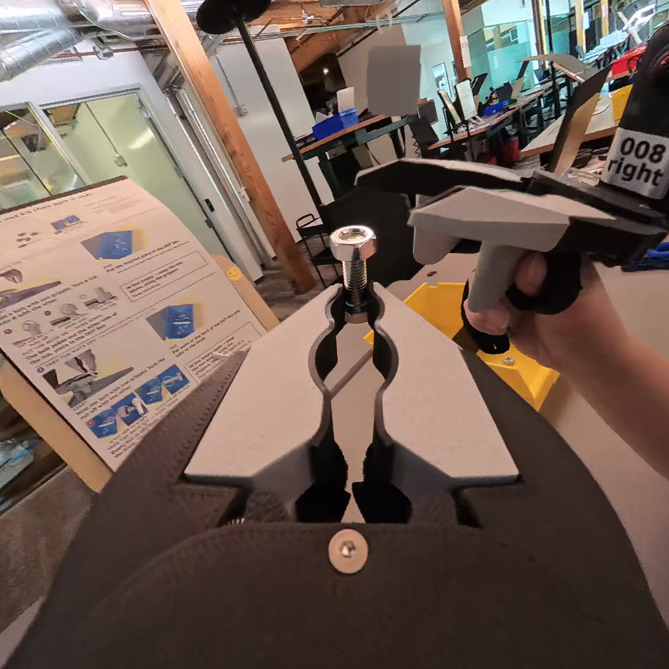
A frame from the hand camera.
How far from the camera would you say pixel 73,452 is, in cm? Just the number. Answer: 46.0
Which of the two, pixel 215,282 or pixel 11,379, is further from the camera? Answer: pixel 215,282
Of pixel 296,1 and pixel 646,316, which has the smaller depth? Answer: pixel 646,316
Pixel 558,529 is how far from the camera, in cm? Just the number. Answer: 5.5
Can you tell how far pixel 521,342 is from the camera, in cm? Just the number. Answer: 22.2
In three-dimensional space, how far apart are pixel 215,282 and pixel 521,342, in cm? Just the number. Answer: 49.3
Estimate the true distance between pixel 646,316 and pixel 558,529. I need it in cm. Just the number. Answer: 68.1
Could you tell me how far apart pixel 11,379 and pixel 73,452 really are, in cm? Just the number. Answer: 11.5
